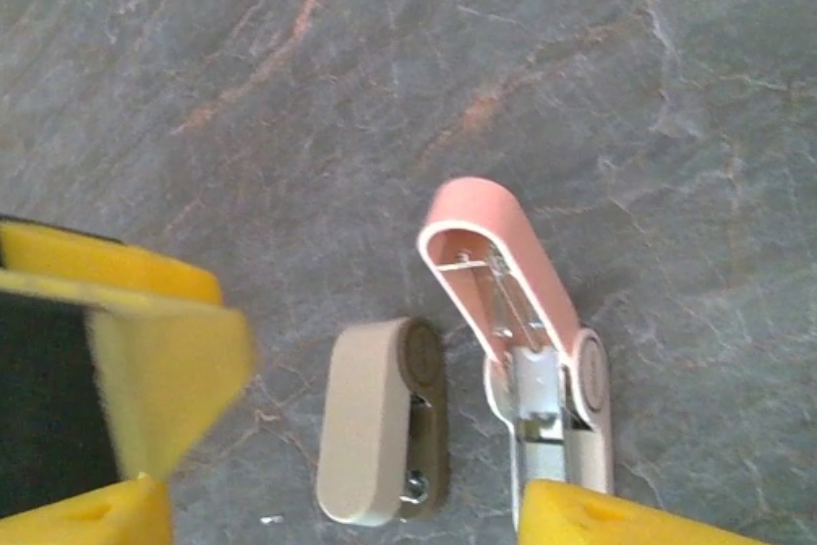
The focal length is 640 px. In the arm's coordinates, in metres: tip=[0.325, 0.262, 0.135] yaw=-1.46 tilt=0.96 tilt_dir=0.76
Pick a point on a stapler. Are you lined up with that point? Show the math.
Stapler: at (521, 313)
Where the gripper would land if it went straight down: (598, 477)
Gap right in the picture ≈ -0.008 m
Gap up in the picture ≈ 0.042 m
Picture right, in the arm's axes = (cos(yaw), sin(yaw)) = (cos(-1.46), sin(-1.46)) = (0.111, -0.994)
Picture up, in the arm's axes = (-sin(yaw), cos(yaw)) = (0.994, 0.111)
Move = gap right * picture right + gap up * picture up = -0.008 * (0.111, -0.994) + 0.042 * (0.994, 0.111) = (0.041, 0.013) m
New position = tip + move = (0.325, 0.262) + (0.041, 0.013) = (0.366, 0.275) m
Distance to move = sqrt(0.041^2 + 0.013^2) = 0.043 m
Lined up (within 0.02 m)? 0.043 >= 0.02, so no
